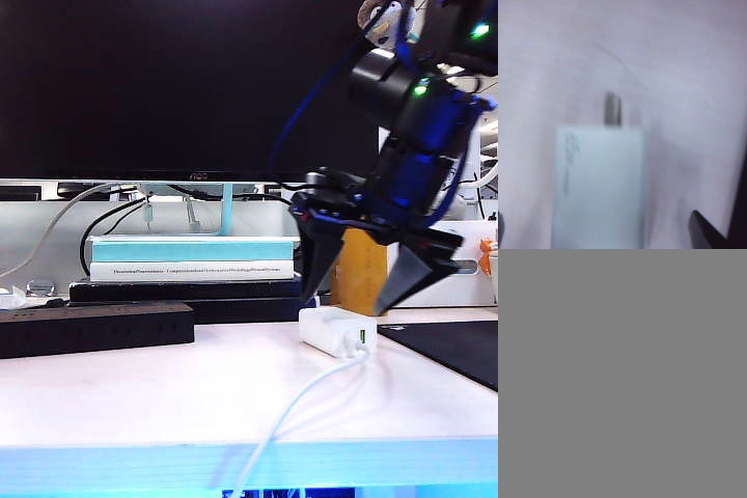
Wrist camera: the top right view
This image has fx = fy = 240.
From what the wrist cam shows, up or down to be dead-on the metal prong located at (613, 109)?
Options: down | up
up
sideways + vertical offset from gripper axis to the charger located at (600, 185)
(in cm)
Right by 0.1 cm; up by 0.2 cm.
Measured only along the gripper's pointing direction, how far away from the fingertips is the metal prong located at (613, 109)?
Options: 10.2 cm | 6.4 cm | 16.1 cm | 4.1 cm
6.4 cm
